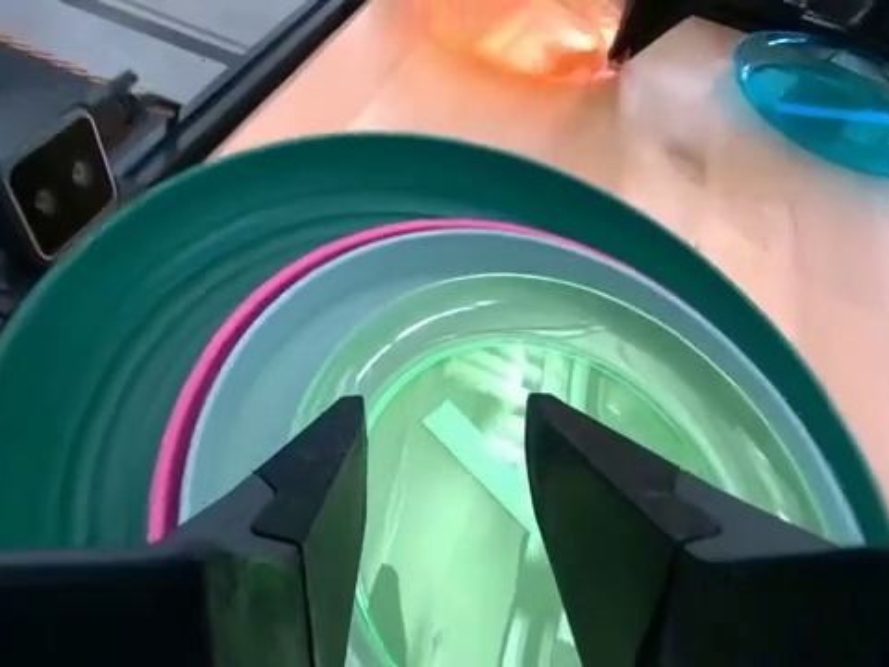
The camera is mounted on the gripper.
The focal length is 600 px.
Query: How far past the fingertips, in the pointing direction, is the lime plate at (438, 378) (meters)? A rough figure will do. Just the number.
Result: 0.06
